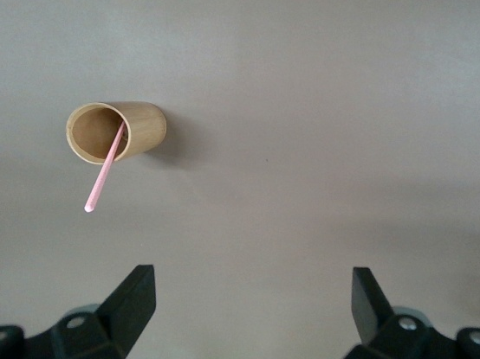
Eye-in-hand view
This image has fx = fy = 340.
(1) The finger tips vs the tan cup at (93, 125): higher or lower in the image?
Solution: lower
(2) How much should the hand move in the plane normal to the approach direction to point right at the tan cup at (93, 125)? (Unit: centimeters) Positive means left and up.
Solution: 24.6, 6.3
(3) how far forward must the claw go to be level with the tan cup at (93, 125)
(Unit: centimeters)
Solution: 31.3
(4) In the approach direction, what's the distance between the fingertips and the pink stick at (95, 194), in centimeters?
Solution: 20.4
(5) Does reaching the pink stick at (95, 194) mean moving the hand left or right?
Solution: left
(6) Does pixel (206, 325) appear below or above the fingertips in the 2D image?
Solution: below
